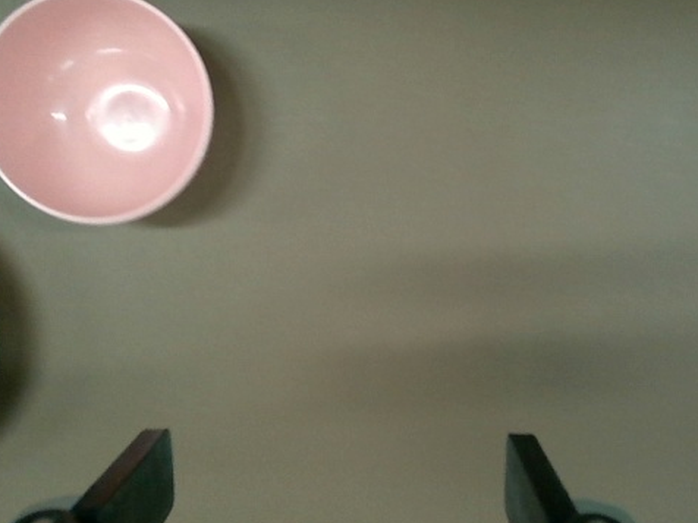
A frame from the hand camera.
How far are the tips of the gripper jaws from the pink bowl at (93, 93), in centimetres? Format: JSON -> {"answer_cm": 31.3}
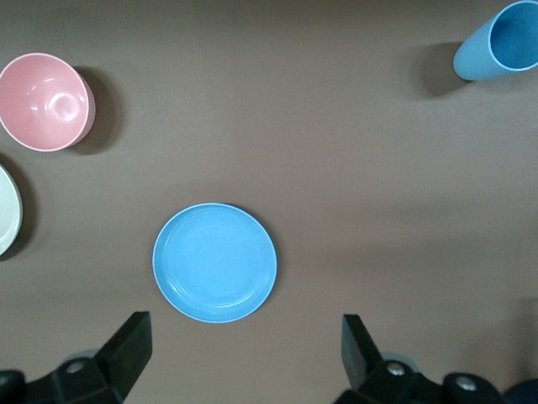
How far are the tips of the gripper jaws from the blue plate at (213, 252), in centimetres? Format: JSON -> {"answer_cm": 38.2}
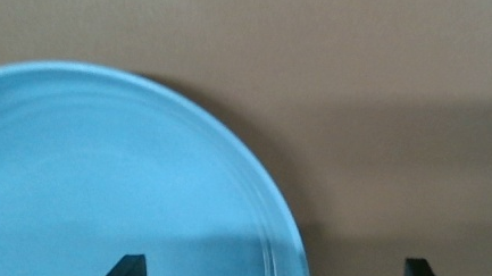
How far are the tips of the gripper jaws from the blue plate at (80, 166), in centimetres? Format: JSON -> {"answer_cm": 10.4}
